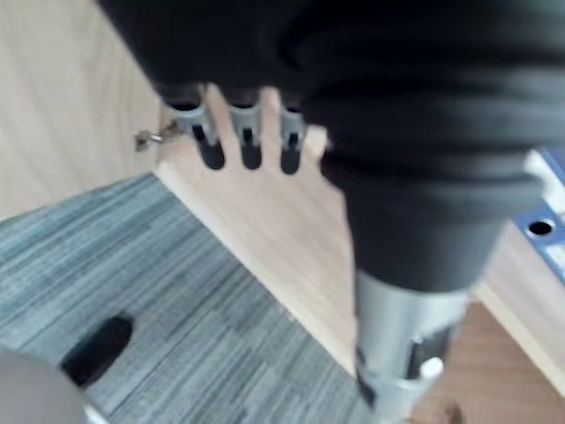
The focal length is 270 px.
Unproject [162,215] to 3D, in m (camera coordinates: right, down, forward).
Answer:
(-0.277, -0.006, 0.586)

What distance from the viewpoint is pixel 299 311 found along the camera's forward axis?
2.049 feet

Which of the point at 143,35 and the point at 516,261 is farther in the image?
the point at 516,261

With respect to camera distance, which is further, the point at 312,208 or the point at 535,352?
the point at 312,208

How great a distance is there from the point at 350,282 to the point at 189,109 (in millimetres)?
641

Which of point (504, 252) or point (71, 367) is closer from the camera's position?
point (504, 252)

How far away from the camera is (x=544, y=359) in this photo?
0.913 feet

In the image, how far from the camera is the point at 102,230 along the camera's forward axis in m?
0.527

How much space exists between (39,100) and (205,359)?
492mm

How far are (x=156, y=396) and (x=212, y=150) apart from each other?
53.7cm

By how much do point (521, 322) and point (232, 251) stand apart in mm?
510

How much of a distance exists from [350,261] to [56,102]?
0.625 metres

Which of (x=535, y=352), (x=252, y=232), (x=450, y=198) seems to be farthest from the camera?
(x=252, y=232)

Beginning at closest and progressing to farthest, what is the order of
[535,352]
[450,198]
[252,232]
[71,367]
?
[450,198]
[535,352]
[71,367]
[252,232]

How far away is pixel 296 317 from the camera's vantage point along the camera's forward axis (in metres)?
0.647

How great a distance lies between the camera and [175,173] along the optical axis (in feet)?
1.860

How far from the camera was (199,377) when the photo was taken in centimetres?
52.3

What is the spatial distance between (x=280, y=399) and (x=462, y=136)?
2.209 ft

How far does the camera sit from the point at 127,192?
568mm

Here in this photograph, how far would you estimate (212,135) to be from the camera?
5.23 inches

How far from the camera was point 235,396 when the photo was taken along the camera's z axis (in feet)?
1.770

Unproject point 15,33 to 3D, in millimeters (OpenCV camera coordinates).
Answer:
(-215, -145, 203)

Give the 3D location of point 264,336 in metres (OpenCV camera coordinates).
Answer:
(-0.056, 0.268, 0.604)
